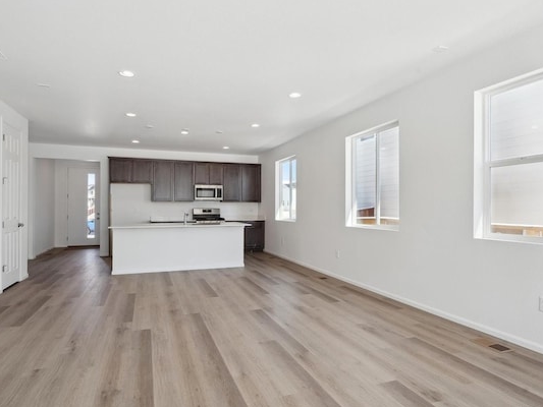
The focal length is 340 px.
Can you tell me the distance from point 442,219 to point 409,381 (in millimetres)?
1859

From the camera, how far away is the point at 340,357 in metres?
2.58

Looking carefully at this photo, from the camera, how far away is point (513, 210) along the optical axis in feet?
9.96

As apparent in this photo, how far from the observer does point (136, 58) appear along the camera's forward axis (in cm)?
312

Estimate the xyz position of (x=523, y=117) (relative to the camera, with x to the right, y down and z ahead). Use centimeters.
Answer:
(213, -73, 300)

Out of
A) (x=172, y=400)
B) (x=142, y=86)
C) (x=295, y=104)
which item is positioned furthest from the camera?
(x=295, y=104)

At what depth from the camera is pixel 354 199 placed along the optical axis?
5179mm

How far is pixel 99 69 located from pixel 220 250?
381 cm

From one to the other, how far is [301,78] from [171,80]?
1.42 meters

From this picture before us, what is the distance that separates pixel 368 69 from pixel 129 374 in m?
3.41

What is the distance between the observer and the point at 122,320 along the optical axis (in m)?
3.34

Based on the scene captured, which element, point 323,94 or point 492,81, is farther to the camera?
point 323,94

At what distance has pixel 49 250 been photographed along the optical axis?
335 inches

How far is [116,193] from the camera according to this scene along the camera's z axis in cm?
778

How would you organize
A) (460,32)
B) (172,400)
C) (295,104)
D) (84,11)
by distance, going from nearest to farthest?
(172,400) < (84,11) < (460,32) < (295,104)

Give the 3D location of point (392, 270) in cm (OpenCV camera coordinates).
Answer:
(147, 82, 422)

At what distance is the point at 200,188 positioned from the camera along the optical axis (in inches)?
320

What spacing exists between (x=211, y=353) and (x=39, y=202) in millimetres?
7485

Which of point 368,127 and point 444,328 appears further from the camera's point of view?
point 368,127

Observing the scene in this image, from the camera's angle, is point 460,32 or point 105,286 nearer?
point 460,32

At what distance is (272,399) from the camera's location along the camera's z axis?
1993mm

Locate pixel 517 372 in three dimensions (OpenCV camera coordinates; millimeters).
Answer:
(1655, 1148, 2378)

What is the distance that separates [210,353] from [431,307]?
241 cm
